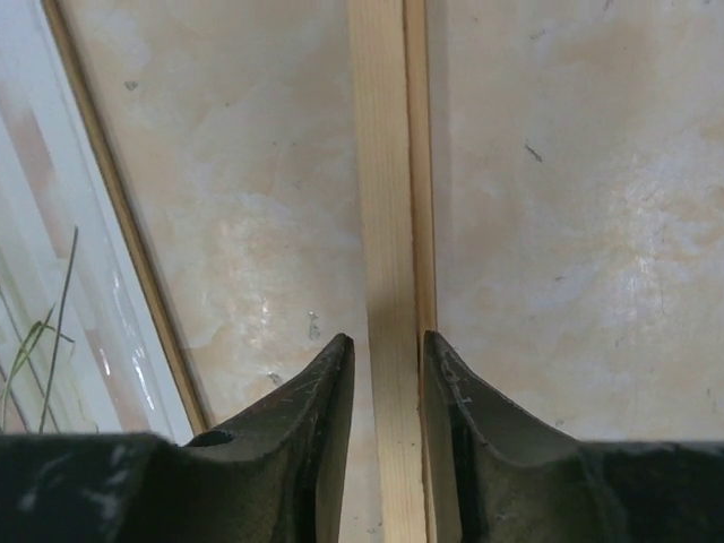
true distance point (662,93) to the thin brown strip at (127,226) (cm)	17.1
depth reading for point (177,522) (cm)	3.9
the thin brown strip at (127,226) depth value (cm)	17.0
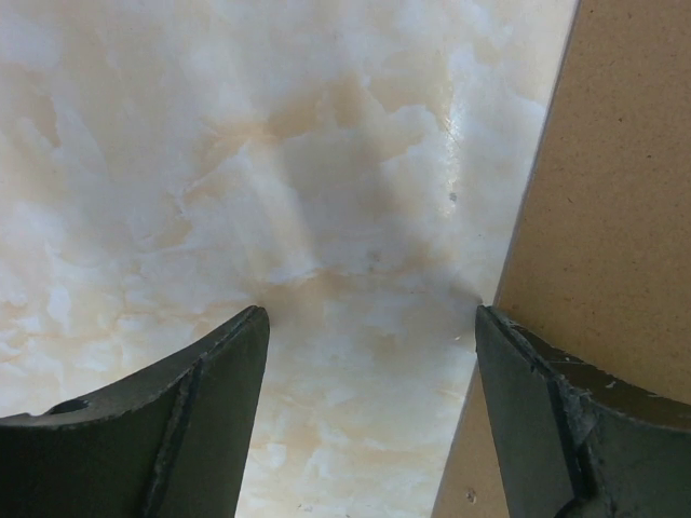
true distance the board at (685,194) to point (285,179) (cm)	11.3
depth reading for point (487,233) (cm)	13.8
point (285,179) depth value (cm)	13.7
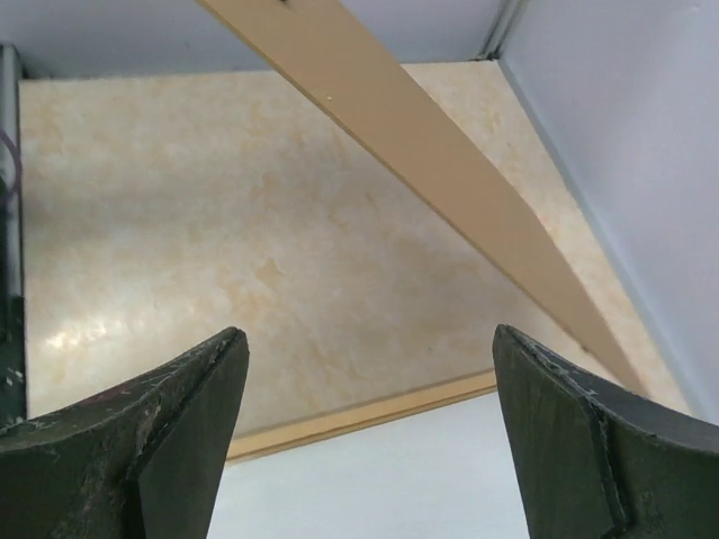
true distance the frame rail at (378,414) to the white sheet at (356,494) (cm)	7.9
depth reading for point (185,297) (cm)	53.1
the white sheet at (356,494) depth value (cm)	47.0
